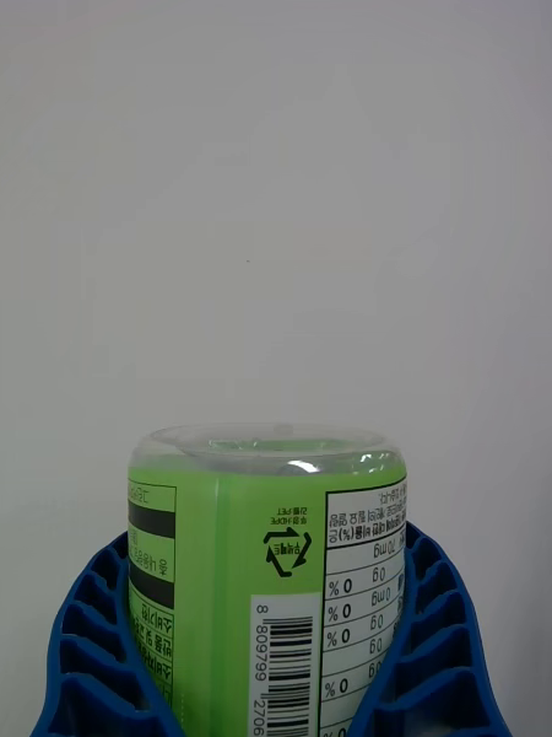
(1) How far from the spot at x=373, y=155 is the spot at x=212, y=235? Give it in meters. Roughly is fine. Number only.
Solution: 0.12
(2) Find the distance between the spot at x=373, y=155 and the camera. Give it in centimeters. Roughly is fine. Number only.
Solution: 29
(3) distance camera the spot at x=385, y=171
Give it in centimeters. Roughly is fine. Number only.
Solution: 29
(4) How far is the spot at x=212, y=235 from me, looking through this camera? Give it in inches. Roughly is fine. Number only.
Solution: 9
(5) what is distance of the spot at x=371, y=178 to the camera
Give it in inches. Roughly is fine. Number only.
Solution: 11
